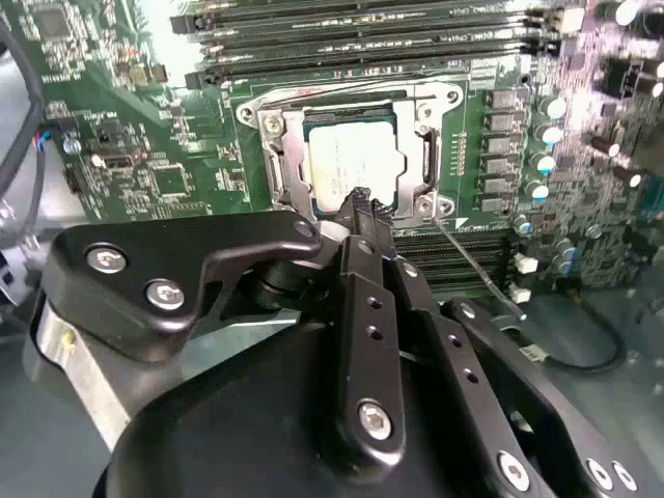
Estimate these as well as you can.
From where this photo was taken, how far away is the spot at [95, 172]? Tell me briefly.
=> Estimated at 20.6 cm.
Distance of the spot at [360, 128] from the lens? Tell me briefly.
=> 18.7 cm, roughly.
How far away does the spot at [276, 440] sit from the point where this was shot? Answer in a sentence.
=> That's 6.0 cm.
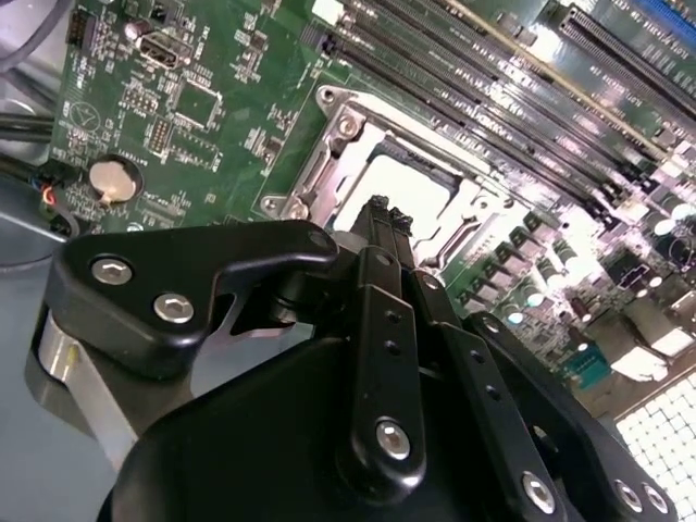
From where this photo was taken, how far away is the spot at [340, 171]? Tell me briefly.
=> Estimated at 18.3 cm.
Distance of the spot at [302, 24] from the lens? Tell me briefly.
=> 15.8 cm, roughly.
How far away does the spot at [149, 261] sit from the point where this was shot? Answer in a sentence.
=> That's 7.9 cm.
